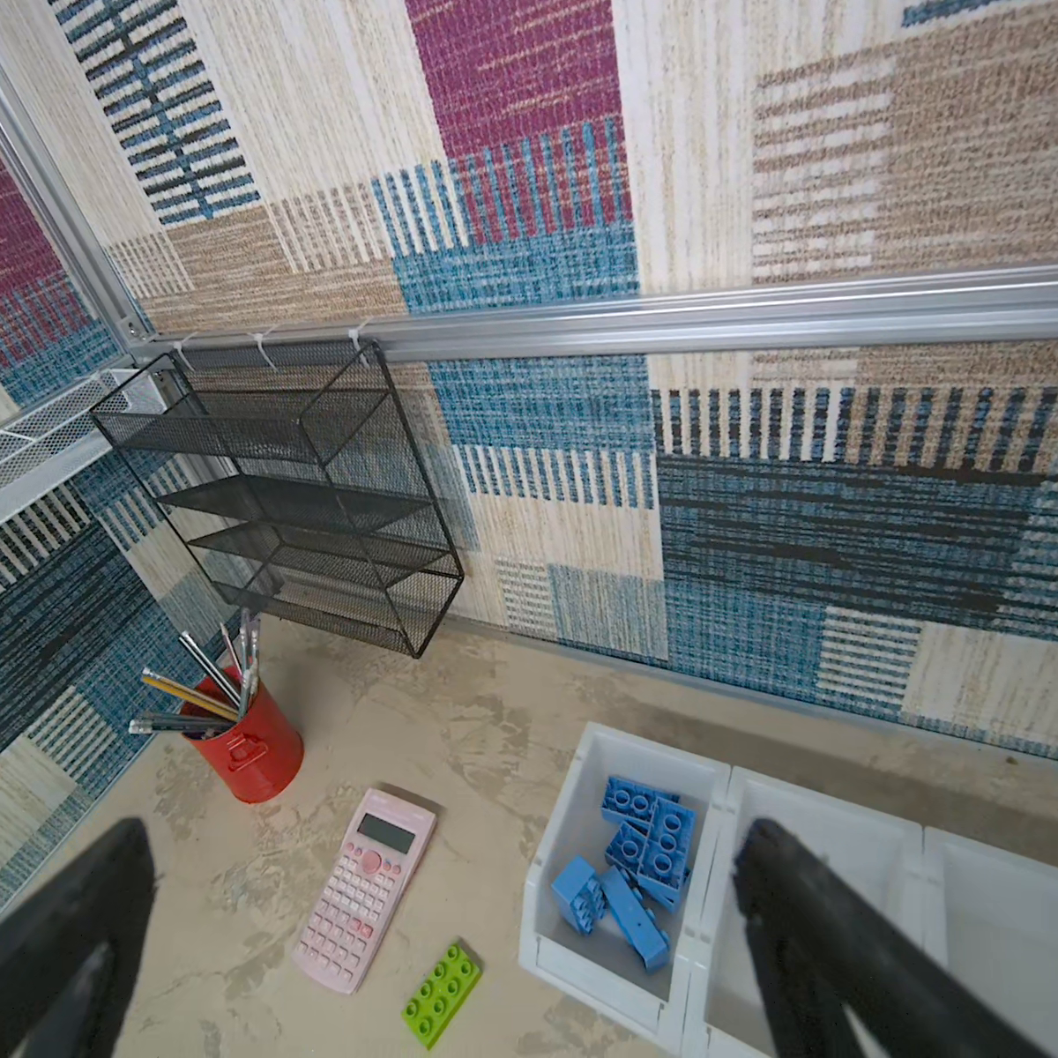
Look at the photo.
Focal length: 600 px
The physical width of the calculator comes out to 69mm.
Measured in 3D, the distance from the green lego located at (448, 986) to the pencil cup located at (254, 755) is 283mm.
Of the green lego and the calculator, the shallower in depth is the green lego.
